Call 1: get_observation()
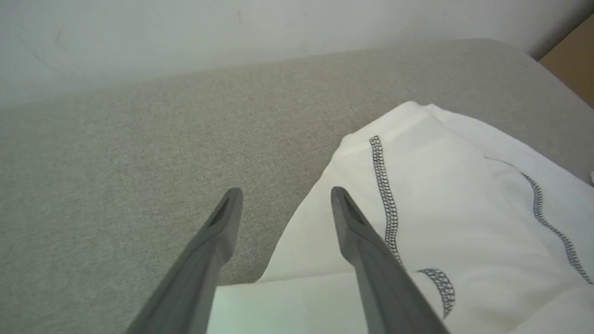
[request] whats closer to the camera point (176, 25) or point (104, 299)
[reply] Point (104, 299) is closer to the camera.
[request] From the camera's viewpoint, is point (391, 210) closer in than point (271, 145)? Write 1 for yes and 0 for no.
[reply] 1
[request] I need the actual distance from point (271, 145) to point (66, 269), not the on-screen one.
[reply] Roughly 16.7 centimeters.
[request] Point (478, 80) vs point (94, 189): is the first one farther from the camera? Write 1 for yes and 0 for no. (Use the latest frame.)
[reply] 1
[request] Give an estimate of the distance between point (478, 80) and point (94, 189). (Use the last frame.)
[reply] About 48.6 centimeters, straight-line.
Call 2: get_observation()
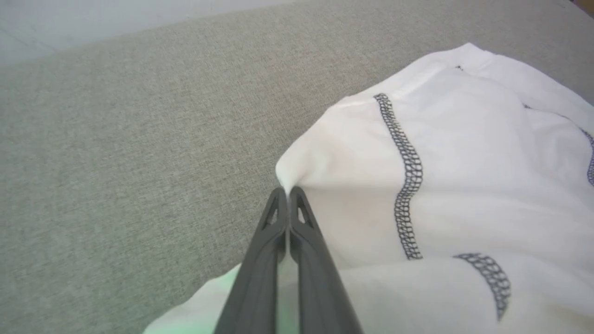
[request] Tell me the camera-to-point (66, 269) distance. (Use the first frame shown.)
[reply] Roughly 13.8 centimeters.
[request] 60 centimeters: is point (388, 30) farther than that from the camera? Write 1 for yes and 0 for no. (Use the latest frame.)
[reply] 0
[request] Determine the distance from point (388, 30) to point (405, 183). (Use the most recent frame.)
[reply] Somewhere around 17.9 centimeters.
